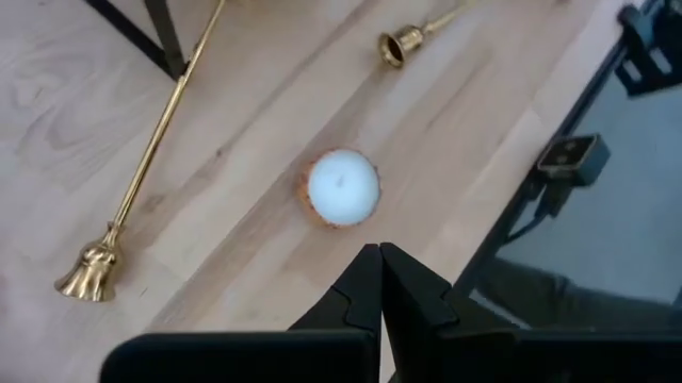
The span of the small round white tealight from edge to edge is 0.06 m.
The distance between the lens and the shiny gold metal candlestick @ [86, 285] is 0.20 m.
